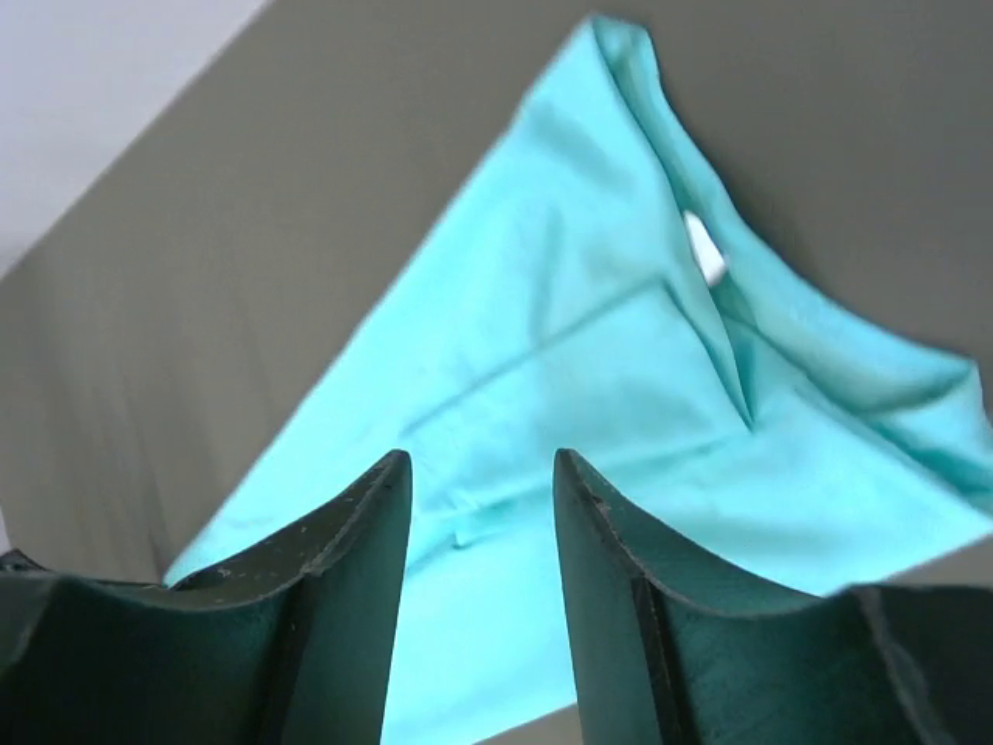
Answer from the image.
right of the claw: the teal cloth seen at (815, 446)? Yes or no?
Yes.
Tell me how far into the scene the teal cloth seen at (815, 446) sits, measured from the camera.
About 22.0 cm.
